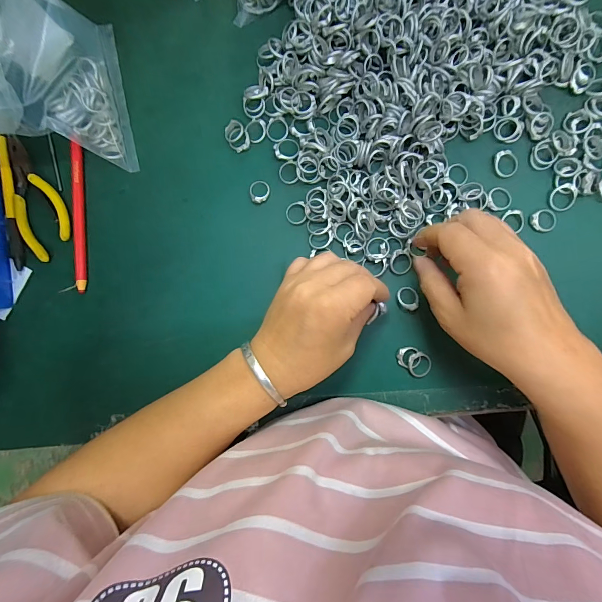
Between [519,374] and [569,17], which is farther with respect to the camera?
[569,17]

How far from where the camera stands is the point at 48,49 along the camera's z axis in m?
0.253

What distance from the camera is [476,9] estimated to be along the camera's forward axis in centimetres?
28.7

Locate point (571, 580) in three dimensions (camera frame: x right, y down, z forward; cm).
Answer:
(12.1, 12.5, 14.9)

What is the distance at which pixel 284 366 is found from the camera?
8.99 inches

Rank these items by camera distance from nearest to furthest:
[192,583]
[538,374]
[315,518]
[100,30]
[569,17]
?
[192,583]
[315,518]
[538,374]
[569,17]
[100,30]

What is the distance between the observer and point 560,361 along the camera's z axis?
0.651 ft

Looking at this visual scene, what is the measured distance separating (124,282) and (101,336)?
0.054 meters

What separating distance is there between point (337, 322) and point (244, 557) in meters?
0.132

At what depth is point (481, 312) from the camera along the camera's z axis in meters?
0.210

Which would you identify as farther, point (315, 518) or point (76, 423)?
point (76, 423)

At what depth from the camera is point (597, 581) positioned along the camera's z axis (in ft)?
0.484

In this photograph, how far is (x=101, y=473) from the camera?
22.0cm

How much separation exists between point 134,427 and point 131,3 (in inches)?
15.38

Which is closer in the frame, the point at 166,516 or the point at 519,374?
the point at 166,516

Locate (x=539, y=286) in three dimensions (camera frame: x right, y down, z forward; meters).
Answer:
(0.146, -0.009, 0.205)

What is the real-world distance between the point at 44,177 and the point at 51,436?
243 millimetres

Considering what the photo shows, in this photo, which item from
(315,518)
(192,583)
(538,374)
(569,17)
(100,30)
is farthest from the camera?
(100,30)

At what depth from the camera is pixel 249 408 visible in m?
0.231

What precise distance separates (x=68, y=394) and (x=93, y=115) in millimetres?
257

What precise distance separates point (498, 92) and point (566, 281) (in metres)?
0.178

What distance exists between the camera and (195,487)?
0.645 feet

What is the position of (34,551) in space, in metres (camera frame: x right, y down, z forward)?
(-0.122, 0.115, 0.153)
